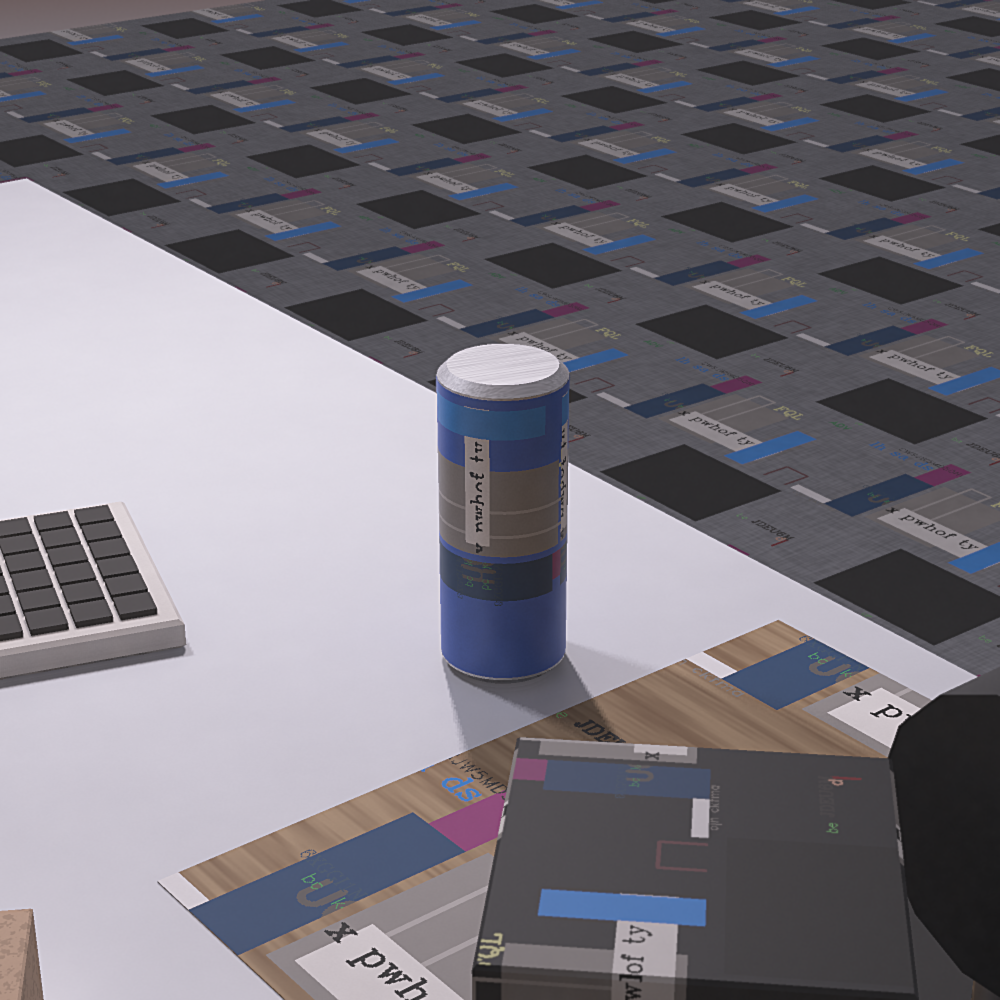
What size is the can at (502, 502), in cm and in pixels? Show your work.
Actual span ~ 14.0 cm
Edge pixels: (502, 344), (502, 683)
Span in the image = 683 - 344 = 339 px
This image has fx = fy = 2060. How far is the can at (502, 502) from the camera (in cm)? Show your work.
Depth = focal length * actual span / span in the image = 2060 * 14.0 / 339 = 85.1 cm
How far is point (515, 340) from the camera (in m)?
3.145
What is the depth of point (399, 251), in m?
3.533
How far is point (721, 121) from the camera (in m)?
4.299
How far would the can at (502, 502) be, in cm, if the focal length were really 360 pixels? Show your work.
Depth = focal length * actual span / span in the image = 360 * 14.0 / 339 = 14.9 cm
